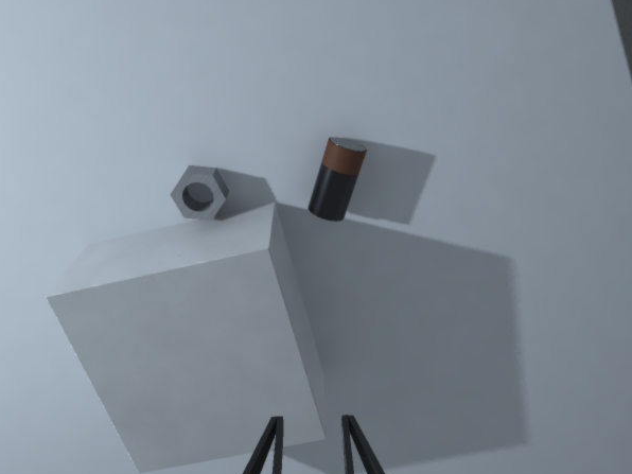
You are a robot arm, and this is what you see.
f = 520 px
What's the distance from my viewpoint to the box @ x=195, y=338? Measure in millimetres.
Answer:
328 millimetres.
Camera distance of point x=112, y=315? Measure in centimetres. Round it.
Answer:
32 centimetres.
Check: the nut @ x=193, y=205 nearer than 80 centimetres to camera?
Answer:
Yes.
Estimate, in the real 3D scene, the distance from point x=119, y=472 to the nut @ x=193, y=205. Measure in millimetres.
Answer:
282 millimetres.
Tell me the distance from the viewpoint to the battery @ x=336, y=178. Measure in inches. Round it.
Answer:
13 inches.
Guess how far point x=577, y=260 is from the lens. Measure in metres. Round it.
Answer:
0.39 metres.
